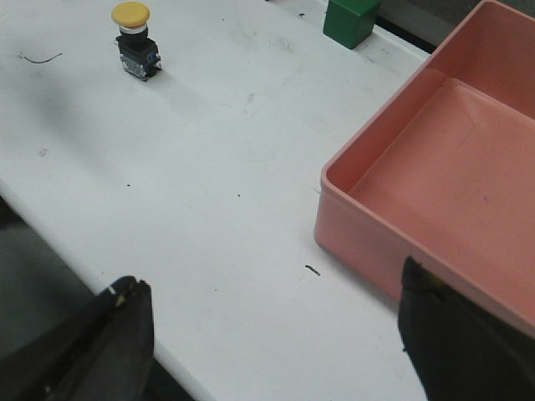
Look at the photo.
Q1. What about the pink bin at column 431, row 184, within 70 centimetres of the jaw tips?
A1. Yes.

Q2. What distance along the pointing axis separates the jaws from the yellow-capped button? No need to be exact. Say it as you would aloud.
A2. Thirty-six centimetres.

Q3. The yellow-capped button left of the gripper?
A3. Yes.

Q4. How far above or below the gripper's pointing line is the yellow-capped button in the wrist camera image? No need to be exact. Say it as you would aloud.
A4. Up by nine centimetres.

